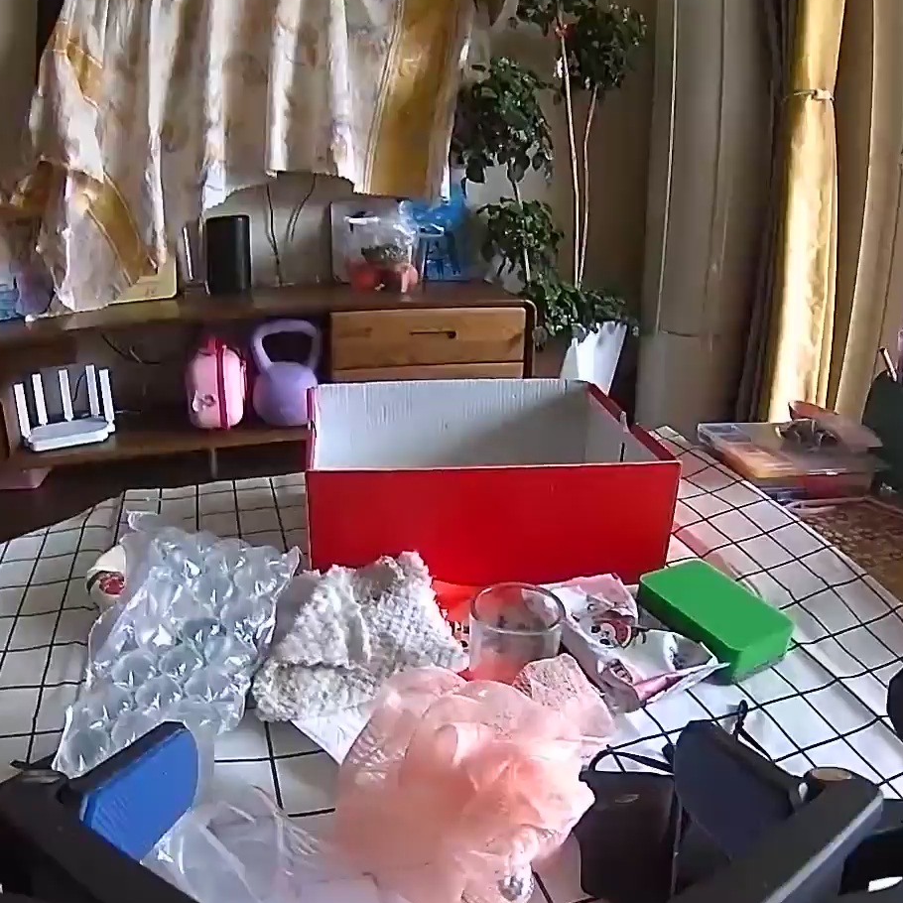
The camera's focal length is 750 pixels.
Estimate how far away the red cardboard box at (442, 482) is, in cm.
55.0
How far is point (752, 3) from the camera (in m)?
1.411
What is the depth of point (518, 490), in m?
0.520
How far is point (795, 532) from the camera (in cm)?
63.2
